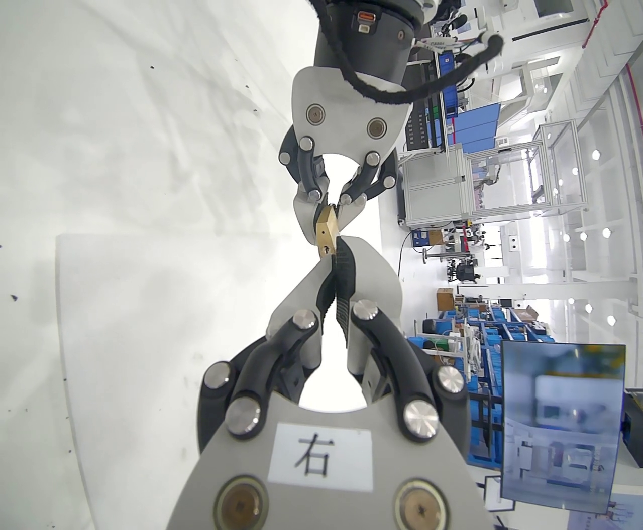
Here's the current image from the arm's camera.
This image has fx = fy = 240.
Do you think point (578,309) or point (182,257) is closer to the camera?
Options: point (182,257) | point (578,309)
point (182,257)

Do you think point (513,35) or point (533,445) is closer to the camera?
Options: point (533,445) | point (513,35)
point (533,445)

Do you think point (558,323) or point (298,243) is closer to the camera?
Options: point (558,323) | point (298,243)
point (298,243)

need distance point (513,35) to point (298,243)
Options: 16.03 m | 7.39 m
7.39 m

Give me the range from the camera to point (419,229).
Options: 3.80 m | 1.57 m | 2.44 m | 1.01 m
3.80 m

